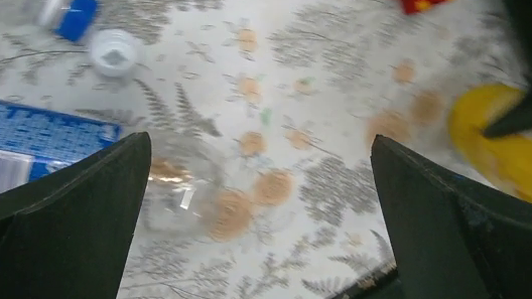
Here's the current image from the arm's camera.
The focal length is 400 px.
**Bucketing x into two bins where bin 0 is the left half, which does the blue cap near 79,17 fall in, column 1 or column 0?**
column 0

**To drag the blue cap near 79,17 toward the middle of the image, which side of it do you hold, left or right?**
right

